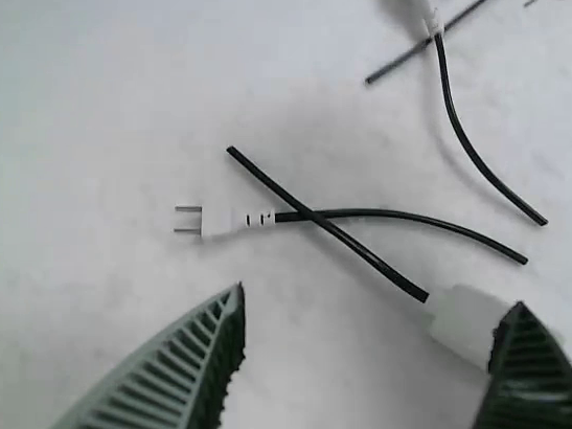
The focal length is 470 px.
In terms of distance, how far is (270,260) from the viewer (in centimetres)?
24.6

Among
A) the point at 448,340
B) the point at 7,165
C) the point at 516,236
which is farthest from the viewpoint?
the point at 7,165

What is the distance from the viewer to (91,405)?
0.275 ft

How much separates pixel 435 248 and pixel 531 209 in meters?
0.050

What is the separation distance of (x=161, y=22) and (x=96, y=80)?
0.056 metres

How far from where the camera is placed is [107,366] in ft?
0.780

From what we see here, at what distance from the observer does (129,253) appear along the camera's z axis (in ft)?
0.837

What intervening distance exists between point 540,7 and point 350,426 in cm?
25.4

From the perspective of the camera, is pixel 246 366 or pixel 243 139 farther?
pixel 243 139

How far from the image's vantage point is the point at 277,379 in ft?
0.748

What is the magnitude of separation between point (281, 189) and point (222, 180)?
0.036 meters

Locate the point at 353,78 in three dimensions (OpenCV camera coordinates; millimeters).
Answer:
(39, -79, 276)

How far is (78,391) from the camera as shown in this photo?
23.5 cm

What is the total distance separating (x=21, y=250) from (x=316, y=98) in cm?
18.8

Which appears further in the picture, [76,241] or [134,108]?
[134,108]

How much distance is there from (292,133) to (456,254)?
0.357ft

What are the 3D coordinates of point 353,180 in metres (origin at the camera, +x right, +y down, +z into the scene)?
(0.037, -0.018, 0.256)

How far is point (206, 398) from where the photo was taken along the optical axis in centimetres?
9.2

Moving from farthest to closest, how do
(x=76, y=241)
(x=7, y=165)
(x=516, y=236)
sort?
(x=7, y=165), (x=76, y=241), (x=516, y=236)

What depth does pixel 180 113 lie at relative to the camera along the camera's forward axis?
0.920 ft

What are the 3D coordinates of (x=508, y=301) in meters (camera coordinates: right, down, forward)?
(0.106, 0.041, 0.229)

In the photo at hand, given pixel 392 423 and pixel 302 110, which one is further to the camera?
pixel 302 110

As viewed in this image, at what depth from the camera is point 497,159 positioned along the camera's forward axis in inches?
9.90
